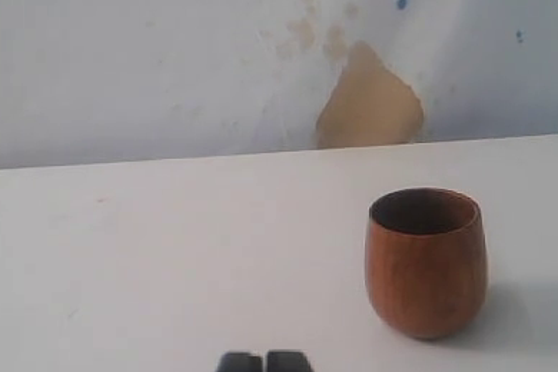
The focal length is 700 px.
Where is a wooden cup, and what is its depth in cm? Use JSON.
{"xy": [425, 261], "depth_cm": 40.0}
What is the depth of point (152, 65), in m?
0.74
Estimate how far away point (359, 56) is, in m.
0.73
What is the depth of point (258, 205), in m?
0.64
